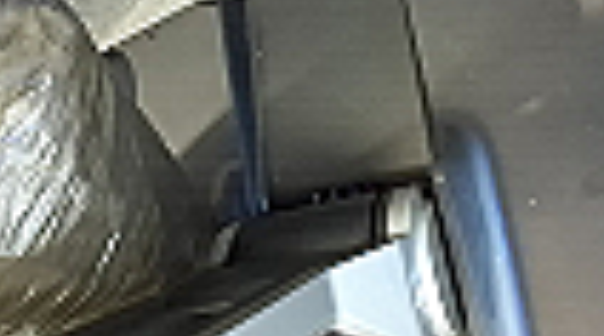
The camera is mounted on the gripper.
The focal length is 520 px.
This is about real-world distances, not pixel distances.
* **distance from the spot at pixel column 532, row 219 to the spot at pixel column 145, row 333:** 28 cm.
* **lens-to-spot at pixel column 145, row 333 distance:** 22 cm.
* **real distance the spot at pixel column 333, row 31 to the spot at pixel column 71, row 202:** 33 cm.
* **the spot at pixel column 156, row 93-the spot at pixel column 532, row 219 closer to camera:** The spot at pixel column 532, row 219.
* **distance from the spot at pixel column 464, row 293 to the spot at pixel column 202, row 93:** 33 cm.
